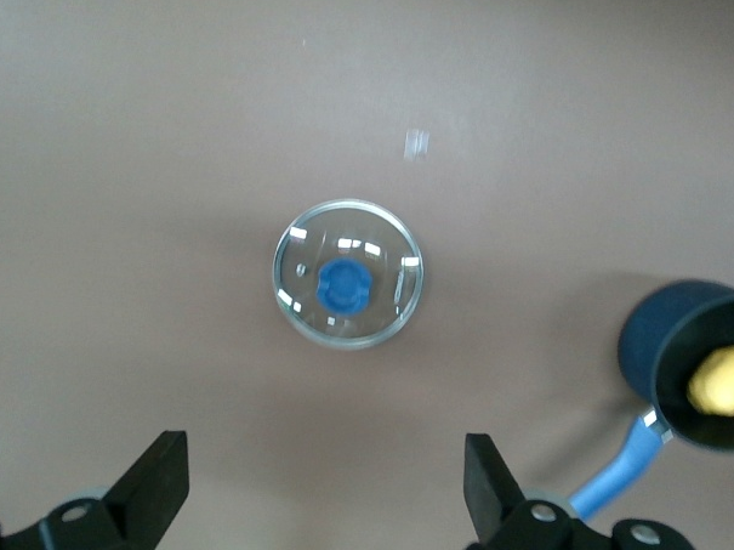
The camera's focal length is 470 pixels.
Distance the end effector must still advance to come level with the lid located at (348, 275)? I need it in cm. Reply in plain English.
To be level with the lid located at (348, 275), the gripper must still advance 32.5 centimetres.
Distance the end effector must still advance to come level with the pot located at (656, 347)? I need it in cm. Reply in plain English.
To be level with the pot located at (656, 347), the gripper must still advance 29.7 centimetres.
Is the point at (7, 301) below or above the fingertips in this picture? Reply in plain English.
In the picture, the point at (7, 301) is above the fingertips.
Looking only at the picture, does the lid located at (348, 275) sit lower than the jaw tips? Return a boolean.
False.
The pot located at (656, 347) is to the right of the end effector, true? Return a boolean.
True
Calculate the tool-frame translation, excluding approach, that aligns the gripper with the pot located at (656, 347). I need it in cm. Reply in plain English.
The alignment correction needed for the pot located at (656, 347) in the tool frame is 30.7 centimetres to the right and 4.7 centimetres down.
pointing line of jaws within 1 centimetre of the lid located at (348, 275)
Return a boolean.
False
